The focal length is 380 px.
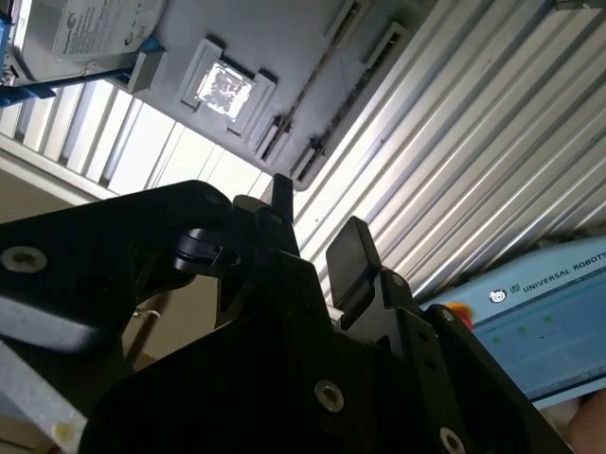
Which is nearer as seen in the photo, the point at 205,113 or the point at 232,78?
the point at 232,78

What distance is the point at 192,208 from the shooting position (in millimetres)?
98

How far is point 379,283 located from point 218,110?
0.782 feet

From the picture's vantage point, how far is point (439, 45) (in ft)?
0.977

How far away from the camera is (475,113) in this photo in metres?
0.323

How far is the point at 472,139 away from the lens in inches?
13.17

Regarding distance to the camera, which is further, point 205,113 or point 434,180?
point 434,180

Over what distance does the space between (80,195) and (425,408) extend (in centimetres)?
39.1

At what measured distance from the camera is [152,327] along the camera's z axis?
1.709 feet

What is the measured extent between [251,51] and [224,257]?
242mm

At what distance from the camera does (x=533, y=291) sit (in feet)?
1.224

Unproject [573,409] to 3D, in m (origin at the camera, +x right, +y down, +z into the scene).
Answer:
(0.478, 0.323, 0.653)

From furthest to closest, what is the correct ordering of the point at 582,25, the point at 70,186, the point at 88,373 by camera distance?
the point at 70,186 → the point at 582,25 → the point at 88,373

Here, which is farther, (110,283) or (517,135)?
(517,135)

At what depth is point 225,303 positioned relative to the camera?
104 mm

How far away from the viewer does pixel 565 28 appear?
291 millimetres

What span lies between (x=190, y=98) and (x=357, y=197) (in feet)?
0.570

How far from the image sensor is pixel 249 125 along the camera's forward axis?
314 mm

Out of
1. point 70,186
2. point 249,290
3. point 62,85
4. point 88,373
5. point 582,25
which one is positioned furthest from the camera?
point 70,186

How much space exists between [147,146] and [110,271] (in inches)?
11.86

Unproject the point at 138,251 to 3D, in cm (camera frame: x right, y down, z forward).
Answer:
(-3.6, 0.5, 8.2)

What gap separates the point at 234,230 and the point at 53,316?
4.9 centimetres

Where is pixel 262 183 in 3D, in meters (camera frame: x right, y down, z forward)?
(-0.038, -0.041, 0.358)
